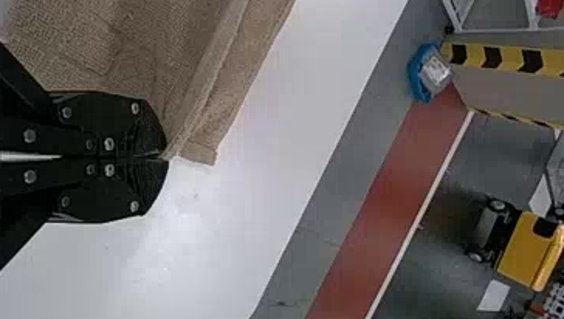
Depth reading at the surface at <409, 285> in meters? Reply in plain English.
3.151 meters or so.

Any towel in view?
yes

